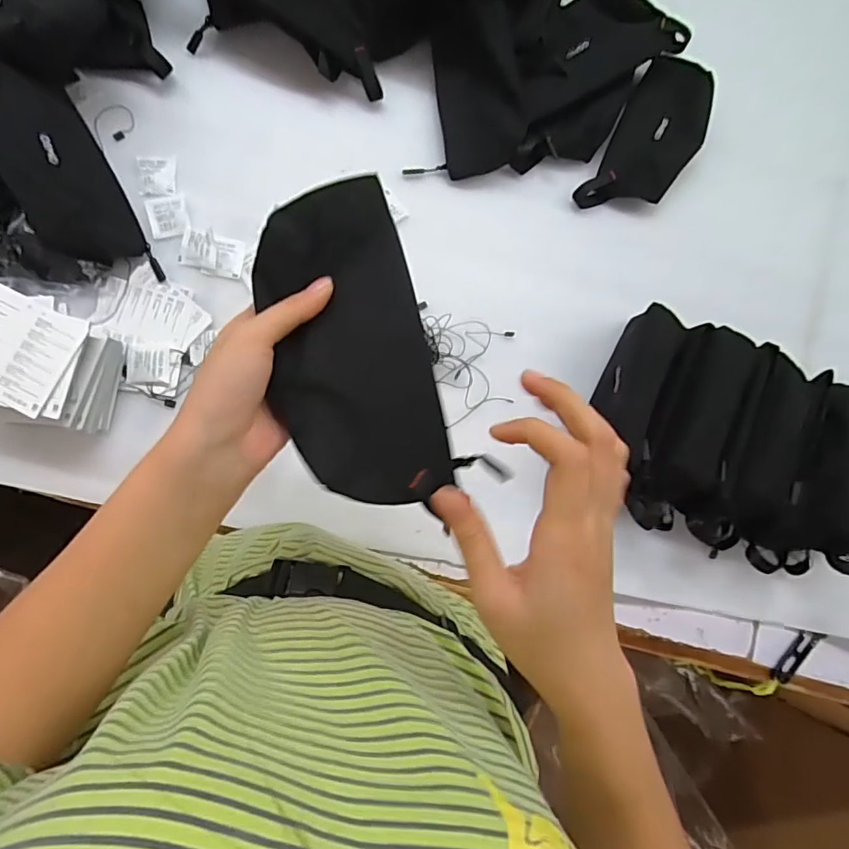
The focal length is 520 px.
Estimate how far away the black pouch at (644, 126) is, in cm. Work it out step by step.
Opposite edges: (673, 56), (585, 209)
Physical span ≈ 20.3 cm
Span in pixels = √((673 − 585)² + (209 − 56)²) = 177 px
Distance = focal length × physical span ÷ span in pixels = 520 × 20.3 ÷ 177 = 59.6 cm
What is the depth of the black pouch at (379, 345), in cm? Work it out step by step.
Opposite edges: (293, 198), (429, 510)
Physical span ≈ 19.7 cm
Span in pixels = √((429 − 293)² + (510 − 198)²) = 340 px
Distance = focal length × physical span ÷ span in pixels = 520 × 19.7 ÷ 340 = 30.1 cm
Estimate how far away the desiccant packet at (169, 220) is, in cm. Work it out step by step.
Opposite edges: (162, 196), (171, 238)
Physical span ≈ 4.5 cm
Span in pixels = √((171 − 162)² + (238 − 196)²) = 43 px
Distance = focal length × physical span ÷ span in pixels = 520 × 4.5 ÷ 43 = 54.4 cm
